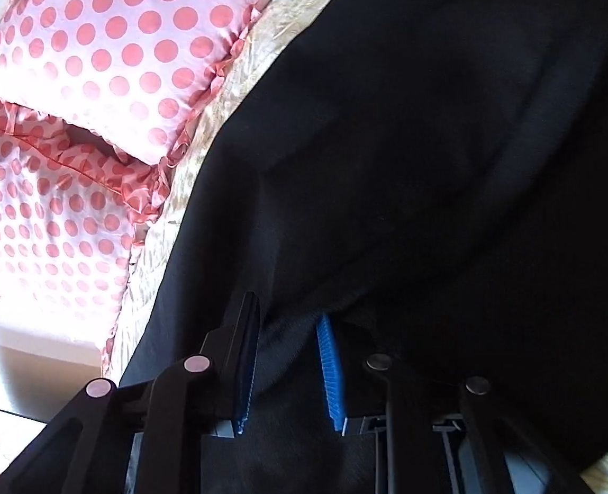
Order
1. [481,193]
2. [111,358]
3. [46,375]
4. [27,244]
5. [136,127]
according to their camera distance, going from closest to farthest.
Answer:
[481,193] → [136,127] → [27,244] → [111,358] → [46,375]

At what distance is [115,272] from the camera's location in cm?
50.3

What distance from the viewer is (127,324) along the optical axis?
0.48 meters

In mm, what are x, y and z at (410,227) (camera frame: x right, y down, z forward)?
(36, -6, 107)

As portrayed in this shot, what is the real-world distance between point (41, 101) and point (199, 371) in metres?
0.50

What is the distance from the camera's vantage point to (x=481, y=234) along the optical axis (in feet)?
0.29

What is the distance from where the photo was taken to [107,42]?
0.918ft

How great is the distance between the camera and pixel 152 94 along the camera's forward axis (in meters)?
0.34

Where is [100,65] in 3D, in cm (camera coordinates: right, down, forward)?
(-24.9, -21.8, 29.7)

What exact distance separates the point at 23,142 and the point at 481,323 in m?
0.62

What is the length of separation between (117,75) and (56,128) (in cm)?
20.9

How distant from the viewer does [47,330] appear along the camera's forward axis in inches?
28.14

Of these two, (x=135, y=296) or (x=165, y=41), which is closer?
(x=165, y=41)

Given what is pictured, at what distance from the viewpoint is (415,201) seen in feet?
0.35

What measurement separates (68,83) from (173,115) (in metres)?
0.16

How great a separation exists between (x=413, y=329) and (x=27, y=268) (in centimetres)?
68.5

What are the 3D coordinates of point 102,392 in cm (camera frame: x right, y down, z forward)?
(-4.7, 3.6, 6.2)

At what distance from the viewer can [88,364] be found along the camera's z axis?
0.86 m

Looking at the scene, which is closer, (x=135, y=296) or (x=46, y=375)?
(x=135, y=296)

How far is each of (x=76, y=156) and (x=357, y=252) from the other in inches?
21.01

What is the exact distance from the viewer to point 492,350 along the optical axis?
78 mm

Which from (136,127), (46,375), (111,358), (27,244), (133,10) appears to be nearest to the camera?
(133,10)

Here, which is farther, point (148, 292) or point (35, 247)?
point (35, 247)
